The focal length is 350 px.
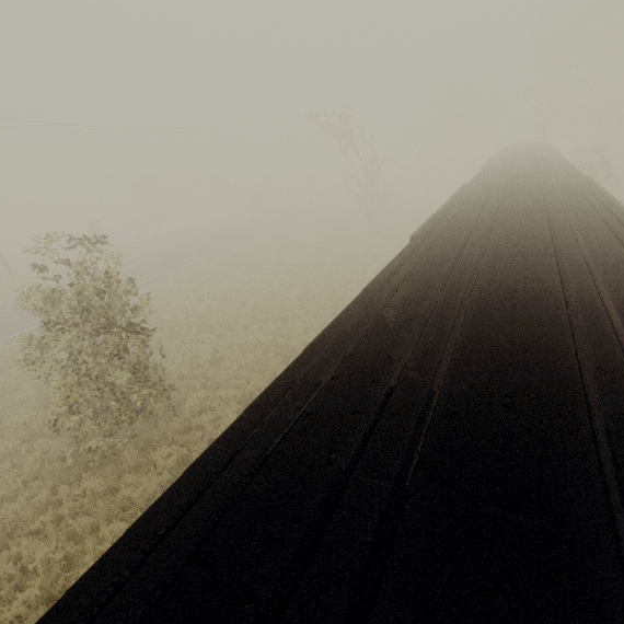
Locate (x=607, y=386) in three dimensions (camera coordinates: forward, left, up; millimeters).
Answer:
(2096, -1806, -457)

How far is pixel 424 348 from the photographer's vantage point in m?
2.75

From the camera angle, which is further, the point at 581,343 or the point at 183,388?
the point at 183,388

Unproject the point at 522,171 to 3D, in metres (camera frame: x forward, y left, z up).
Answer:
(11.52, -7.17, 4.79)

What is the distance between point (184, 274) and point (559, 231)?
23.4m

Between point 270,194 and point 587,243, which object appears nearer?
point 587,243

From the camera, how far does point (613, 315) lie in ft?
9.18

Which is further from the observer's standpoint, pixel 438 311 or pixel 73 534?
pixel 73 534

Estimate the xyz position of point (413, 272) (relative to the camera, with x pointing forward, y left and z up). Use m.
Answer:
(4.58, -1.35, 0.53)

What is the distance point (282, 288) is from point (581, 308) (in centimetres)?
1730

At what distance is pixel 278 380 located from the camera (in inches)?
116

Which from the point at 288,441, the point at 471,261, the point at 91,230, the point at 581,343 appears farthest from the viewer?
the point at 91,230

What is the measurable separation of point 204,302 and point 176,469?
35.6 ft

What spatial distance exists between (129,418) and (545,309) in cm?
903

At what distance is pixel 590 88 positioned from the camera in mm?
33508

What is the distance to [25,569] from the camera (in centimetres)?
754

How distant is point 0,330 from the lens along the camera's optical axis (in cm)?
1881

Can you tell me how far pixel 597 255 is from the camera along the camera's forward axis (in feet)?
13.6

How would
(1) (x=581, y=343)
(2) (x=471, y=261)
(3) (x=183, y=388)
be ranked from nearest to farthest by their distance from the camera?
(1) (x=581, y=343) < (2) (x=471, y=261) < (3) (x=183, y=388)

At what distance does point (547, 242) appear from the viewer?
4600mm
